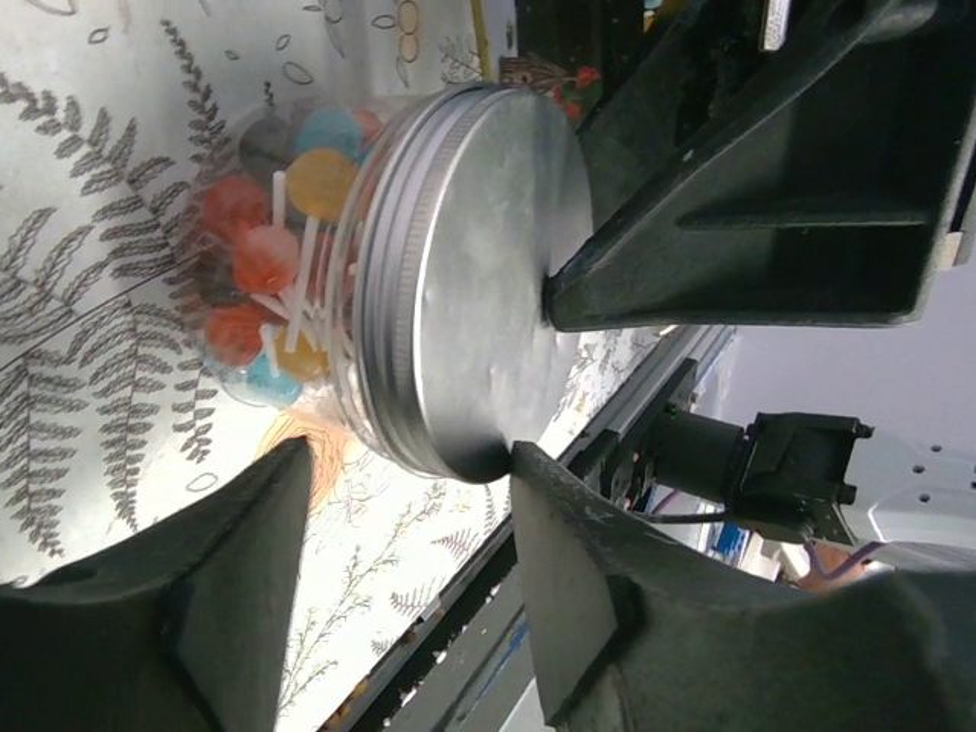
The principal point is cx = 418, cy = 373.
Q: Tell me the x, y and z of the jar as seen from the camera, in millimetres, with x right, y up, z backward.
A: (-4, 27, -116)
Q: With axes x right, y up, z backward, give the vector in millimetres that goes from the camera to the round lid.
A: (12, 29, -125)
